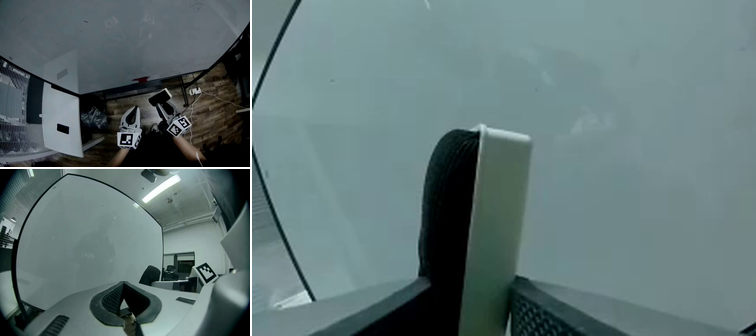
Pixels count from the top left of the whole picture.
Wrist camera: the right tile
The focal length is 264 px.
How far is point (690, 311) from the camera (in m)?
0.193
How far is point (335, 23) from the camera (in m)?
0.382
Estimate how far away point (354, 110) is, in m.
0.364
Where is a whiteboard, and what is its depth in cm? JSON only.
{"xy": [665, 32], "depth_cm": 19.1}
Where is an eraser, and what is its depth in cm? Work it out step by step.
Position in the image: (477, 242)
Edge pixels: (421, 252), (517, 264)
Span in pixels = sqrt((517 - 421)^2 + (264 - 252)^2) = 97 px
True span ≈ 3.6 cm
Depth = focal length * true span / span in pixels = 264 * 3.6 / 97 = 9.8 cm
